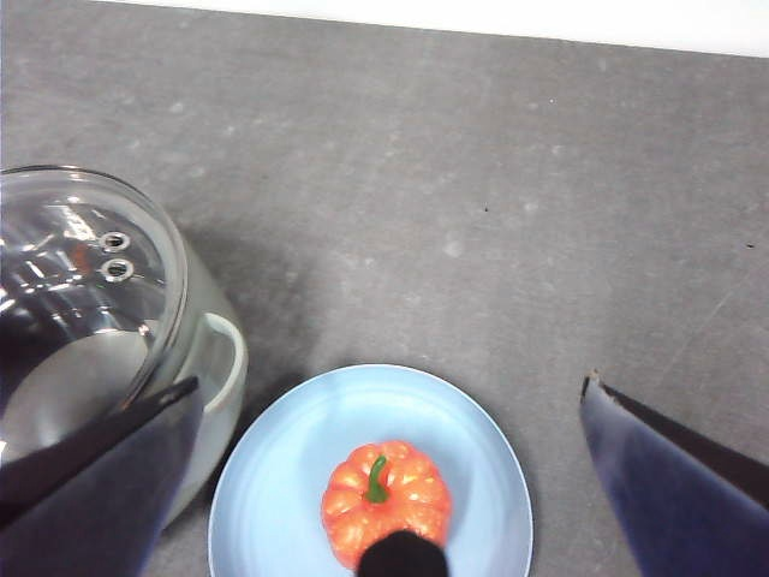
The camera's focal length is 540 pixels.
[request] how far till the fingertips are even with the plate seen at (278, 480)
Reply in plain English.
[reply] 0.182 metres or so.
[request] teleop check: sideways distance from claw to the plate seen at (278, 480)? Reply in plain English.
[reply] Estimate: 0.078 metres left.
